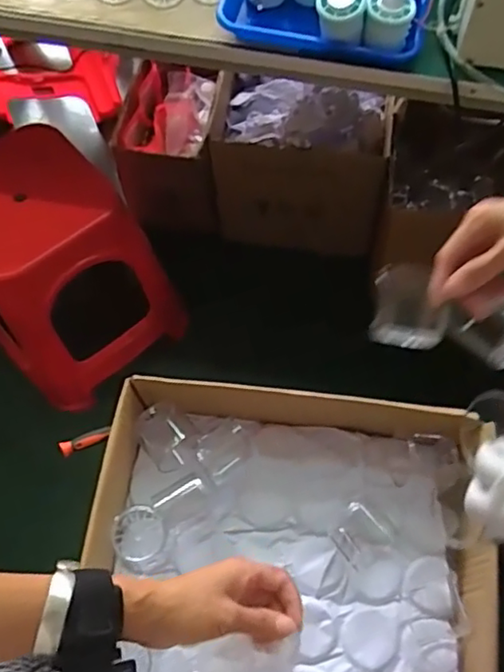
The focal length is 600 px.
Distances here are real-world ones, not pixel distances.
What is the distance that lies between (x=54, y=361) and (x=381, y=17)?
0.85 m

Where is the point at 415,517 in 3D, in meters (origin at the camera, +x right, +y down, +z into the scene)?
(0.172, 0.192, 0.618)

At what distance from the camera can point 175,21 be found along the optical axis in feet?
2.66

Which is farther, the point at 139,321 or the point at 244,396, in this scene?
the point at 139,321

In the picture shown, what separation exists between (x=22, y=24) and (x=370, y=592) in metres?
0.82

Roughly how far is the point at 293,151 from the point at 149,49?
0.49 metres

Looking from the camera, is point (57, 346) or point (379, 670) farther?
point (57, 346)

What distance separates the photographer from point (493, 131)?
4.348ft

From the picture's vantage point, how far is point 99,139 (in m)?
1.78

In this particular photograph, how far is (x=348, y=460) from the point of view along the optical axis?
26.23 inches

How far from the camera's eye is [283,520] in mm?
635

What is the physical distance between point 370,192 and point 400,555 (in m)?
0.91

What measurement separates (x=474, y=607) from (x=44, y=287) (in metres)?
0.84

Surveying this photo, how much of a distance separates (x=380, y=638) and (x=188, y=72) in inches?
46.36

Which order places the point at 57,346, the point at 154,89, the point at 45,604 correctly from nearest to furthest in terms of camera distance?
the point at 45,604 → the point at 57,346 → the point at 154,89

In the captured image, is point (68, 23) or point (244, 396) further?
point (68, 23)

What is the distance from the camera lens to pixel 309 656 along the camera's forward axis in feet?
1.86

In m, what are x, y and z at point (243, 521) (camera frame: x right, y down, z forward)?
(-0.009, 0.198, 0.633)

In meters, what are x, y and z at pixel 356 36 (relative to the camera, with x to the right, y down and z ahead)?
(0.125, -0.355, 0.742)

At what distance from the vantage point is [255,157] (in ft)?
4.20

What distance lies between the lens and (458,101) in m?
0.77

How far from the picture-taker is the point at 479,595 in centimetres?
55.4

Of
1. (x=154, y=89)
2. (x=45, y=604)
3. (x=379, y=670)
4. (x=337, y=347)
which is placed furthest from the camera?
(x=337, y=347)
